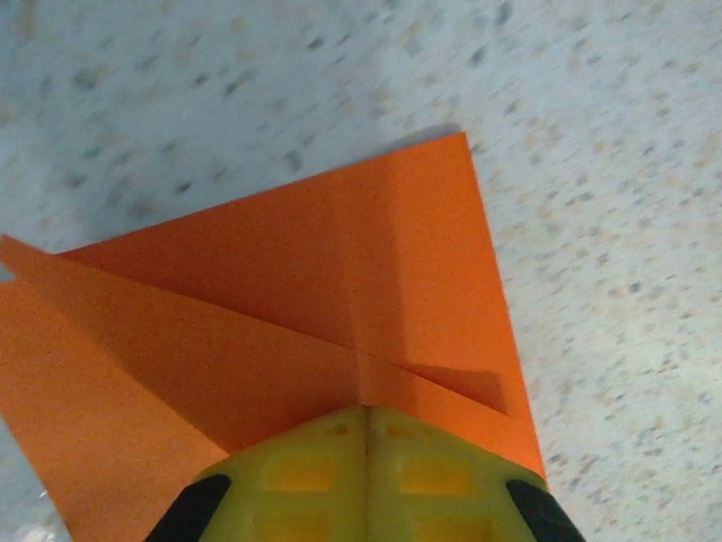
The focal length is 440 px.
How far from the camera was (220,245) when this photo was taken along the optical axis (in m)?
0.080

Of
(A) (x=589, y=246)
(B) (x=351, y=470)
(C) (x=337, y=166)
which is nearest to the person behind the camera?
(B) (x=351, y=470)

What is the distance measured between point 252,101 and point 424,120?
3.5cm

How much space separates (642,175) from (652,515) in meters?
0.105

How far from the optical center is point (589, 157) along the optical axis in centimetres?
10.9

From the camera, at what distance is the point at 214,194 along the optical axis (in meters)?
0.080

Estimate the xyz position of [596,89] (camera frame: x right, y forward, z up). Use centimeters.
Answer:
(5.8, 10.7, 4.5)

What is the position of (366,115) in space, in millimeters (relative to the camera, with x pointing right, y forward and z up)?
(1, 87, 31)

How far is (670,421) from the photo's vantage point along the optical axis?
13.3 cm

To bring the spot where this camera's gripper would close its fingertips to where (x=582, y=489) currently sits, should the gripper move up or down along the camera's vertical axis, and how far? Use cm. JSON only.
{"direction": "down", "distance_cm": 2.8}

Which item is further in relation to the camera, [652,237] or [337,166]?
[652,237]

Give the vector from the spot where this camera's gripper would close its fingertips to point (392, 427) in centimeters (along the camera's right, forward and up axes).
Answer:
(0.4, -1.3, 0.6)

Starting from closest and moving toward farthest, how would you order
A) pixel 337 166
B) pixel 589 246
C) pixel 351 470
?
pixel 351 470
pixel 337 166
pixel 589 246

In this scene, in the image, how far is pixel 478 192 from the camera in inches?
3.85

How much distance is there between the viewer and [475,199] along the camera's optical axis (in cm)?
9.8

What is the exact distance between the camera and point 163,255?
0.077 m

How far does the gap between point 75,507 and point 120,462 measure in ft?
0.035

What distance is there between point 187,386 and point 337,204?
0.145 ft

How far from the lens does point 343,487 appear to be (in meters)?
0.062

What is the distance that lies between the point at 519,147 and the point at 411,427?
0.067 m

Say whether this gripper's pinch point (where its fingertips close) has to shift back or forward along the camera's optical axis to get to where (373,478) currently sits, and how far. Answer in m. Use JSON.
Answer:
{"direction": "back", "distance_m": 0.030}

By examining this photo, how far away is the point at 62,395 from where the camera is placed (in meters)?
0.074

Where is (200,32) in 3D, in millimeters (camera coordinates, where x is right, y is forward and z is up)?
(-28, 75, 41)

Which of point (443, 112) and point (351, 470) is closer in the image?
point (351, 470)

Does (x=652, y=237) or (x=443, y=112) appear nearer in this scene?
(x=443, y=112)

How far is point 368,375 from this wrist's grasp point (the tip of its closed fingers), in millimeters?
12

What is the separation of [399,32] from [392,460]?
0.080 m
